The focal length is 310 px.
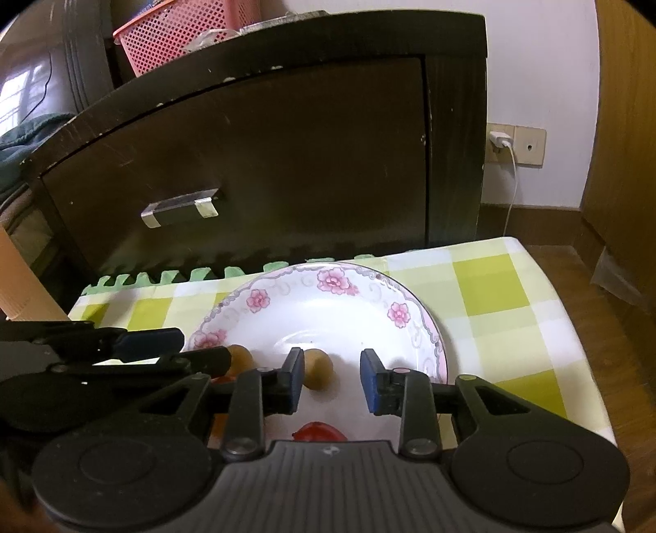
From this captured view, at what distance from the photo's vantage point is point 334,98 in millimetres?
194

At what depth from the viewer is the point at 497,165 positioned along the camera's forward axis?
575 mm

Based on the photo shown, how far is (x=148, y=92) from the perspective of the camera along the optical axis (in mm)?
187

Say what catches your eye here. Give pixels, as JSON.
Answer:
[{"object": "pink mesh basket", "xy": [184, 32]}]

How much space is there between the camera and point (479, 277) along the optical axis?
238 millimetres

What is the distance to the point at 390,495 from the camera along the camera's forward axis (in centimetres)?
4.3

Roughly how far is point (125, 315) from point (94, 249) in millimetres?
123

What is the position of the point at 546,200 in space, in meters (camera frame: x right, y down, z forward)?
(0.544, -0.213, 0.608)

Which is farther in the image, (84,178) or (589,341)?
(589,341)

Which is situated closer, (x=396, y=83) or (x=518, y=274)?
(x=396, y=83)

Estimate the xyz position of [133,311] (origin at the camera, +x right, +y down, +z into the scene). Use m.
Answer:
(-0.227, 0.030, 0.300)

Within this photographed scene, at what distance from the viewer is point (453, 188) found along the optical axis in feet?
0.761

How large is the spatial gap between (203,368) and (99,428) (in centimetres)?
10.7

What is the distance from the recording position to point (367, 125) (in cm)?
20.7

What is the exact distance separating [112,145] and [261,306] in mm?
227

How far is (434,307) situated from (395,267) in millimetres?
54

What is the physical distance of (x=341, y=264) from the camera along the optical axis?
0.238 metres

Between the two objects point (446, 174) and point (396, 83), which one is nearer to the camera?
point (396, 83)
